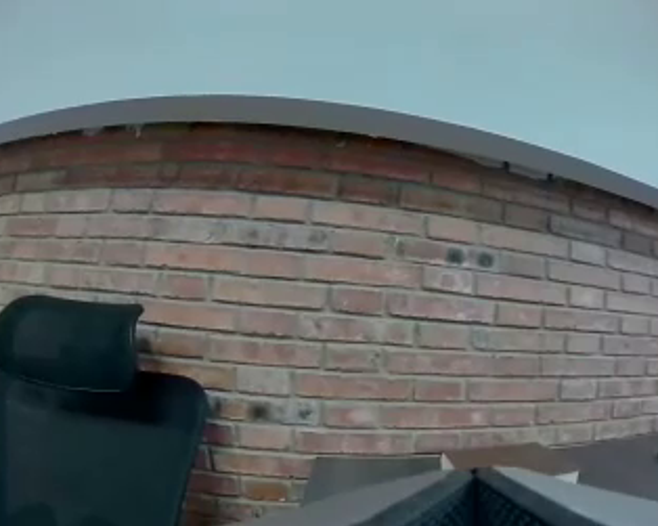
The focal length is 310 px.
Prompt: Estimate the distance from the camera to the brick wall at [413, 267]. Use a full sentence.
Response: The scene depth at the brick wall at [413, 267] is 62.8 centimeters.

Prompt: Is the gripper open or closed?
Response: It can't be clearly told from this view.

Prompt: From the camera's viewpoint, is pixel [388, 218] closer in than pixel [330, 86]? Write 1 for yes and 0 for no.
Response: 0

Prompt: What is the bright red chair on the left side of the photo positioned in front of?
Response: The chair is black rather than bright red, and it is in front of the wall.

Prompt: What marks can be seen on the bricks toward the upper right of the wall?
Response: There are two dark round spots side by side on the bricks.

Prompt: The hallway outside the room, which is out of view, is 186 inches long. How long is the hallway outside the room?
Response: 186 inches

